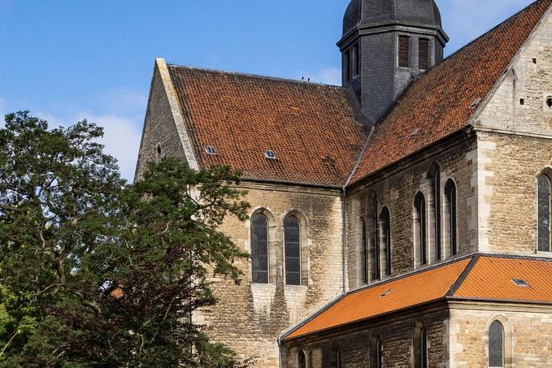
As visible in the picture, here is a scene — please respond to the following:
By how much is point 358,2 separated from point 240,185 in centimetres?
1066

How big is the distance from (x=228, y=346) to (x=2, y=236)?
8611 millimetres

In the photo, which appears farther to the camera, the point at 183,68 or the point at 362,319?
the point at 183,68

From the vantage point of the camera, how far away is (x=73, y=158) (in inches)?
1480

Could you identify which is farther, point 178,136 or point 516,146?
point 178,136

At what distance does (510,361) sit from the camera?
30834 mm

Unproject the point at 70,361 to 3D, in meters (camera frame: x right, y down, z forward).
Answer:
(-5.59, 4.81, 29.49)

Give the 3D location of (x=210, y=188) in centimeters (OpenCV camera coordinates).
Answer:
(-216, 13, 3609)

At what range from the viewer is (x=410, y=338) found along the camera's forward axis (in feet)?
105

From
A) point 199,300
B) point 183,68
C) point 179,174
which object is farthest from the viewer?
point 183,68

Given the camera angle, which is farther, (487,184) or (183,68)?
(183,68)

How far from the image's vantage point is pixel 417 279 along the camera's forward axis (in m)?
35.1

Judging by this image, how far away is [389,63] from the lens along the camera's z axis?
4404 cm

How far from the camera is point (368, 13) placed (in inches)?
1745

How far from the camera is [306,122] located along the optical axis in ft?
142

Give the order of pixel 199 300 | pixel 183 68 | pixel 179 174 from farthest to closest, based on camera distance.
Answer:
pixel 183 68 > pixel 179 174 > pixel 199 300

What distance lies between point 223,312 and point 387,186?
7282 mm

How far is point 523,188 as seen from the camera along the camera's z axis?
33.9 meters

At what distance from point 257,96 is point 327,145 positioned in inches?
146

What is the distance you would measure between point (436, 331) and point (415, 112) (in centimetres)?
1128

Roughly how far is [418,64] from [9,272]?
61.7 feet

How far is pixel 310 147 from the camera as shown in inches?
1656

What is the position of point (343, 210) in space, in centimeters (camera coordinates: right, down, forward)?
(254, 101, 4110)
